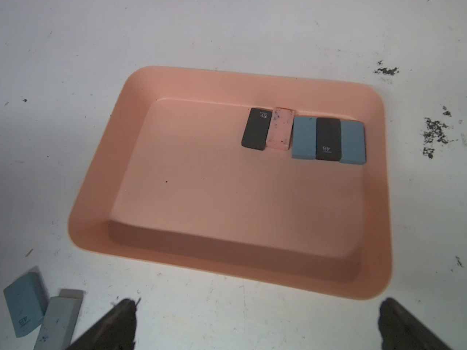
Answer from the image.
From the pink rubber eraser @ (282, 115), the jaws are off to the left as seen in the photo.
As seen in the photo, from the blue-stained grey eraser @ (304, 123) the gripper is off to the left.
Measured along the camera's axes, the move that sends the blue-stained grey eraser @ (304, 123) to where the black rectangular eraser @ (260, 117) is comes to 4.8 centimetres left, 0.7 centimetres up and 0.6 centimetres forward.
